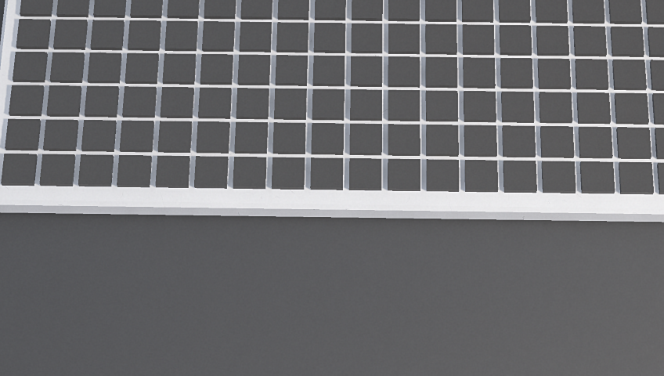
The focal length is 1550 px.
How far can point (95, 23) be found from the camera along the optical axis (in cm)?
79.5

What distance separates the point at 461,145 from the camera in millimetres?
770

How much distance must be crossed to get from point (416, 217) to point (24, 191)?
193mm

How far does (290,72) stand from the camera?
78.3 cm

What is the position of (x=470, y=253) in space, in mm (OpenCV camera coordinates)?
(68, 32, 762)

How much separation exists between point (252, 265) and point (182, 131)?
0.07 meters

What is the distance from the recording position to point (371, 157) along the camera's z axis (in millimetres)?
768

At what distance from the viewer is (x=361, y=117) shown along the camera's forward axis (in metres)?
0.77

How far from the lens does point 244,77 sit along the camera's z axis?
30.81 inches

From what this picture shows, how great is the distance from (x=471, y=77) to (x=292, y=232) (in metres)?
0.12

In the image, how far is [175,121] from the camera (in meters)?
0.78

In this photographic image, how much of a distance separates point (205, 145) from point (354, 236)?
0.09m

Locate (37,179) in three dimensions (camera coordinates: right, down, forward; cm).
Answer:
(-14.6, -0.4, 76.4)

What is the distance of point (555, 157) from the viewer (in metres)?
0.77

